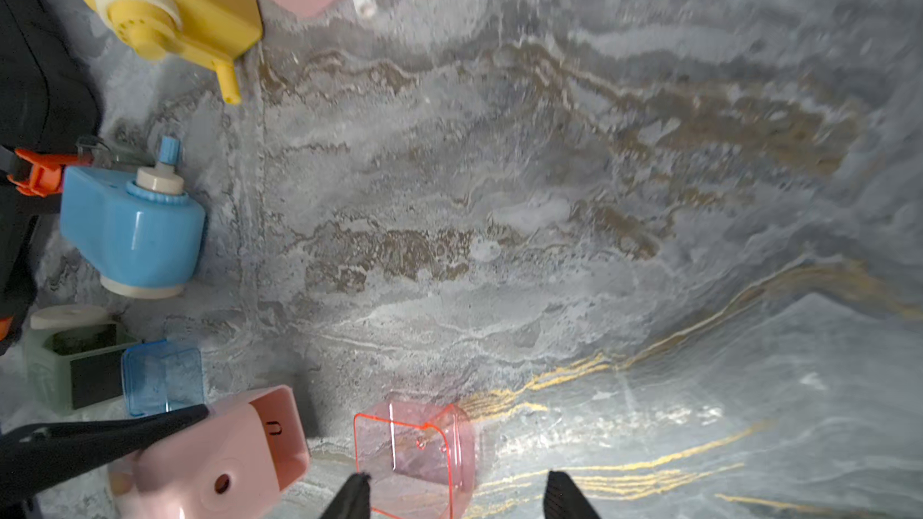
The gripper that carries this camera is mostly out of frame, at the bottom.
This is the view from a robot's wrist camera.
Relative to my fingers, the pink sharpener seen at (201, 485) is on my left.
Looking down the gripper's axis, the fingertips are behind the pink sharpener seen at (201, 485) by 2.0 inches.
